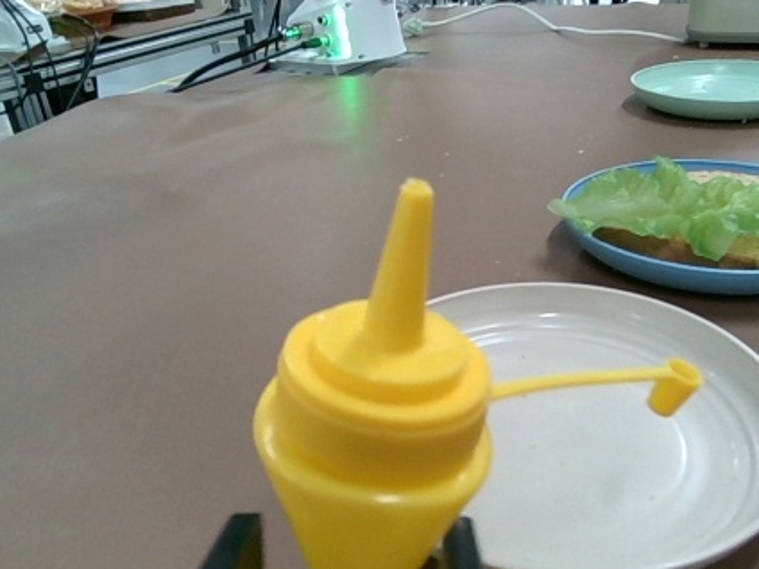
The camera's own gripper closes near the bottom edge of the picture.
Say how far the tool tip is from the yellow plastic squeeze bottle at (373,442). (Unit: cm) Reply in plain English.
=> Measured from the fingertips, the yellow plastic squeeze bottle at (373,442) is 6.4 cm away.
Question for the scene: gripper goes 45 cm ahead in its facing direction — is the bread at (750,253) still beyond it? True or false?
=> False
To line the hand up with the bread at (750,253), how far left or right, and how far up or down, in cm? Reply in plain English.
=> To aim the arm at the bread at (750,253), jog it 22.5 cm right and 5.9 cm up.
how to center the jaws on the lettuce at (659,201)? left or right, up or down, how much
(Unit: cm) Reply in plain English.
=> Depth aside, aligning with the lettuce at (659,201) needs a move of 18.1 cm right and 9.1 cm up.
